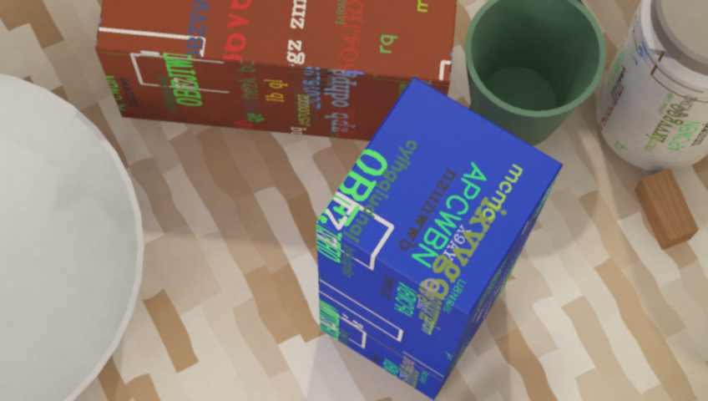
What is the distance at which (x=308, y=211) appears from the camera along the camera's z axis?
759 millimetres

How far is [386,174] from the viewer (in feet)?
1.83

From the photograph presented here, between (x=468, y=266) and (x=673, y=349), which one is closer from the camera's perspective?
(x=468, y=266)

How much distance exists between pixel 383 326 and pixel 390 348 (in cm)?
3.7

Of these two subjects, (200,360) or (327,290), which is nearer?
(327,290)

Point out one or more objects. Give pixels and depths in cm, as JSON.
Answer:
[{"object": "block", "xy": [665, 209], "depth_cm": 74.2}, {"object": "cup", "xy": [532, 63], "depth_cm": 77.4}]

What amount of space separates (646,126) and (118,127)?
0.28 metres

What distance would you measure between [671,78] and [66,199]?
31.1cm

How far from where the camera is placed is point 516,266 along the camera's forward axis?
2.465 feet

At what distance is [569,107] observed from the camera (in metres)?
0.70

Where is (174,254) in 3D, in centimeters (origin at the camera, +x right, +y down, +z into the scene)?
(-9.3, 2.8, 75.1)

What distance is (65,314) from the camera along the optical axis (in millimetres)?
733

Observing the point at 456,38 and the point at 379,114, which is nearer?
the point at 379,114

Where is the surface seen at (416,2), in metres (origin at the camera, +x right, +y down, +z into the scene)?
(0.030, -0.094, 0.692)

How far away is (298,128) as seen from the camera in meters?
0.76

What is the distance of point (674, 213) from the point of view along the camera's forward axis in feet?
2.43

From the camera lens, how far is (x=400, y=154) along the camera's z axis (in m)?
0.56

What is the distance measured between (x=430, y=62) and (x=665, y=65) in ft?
0.36
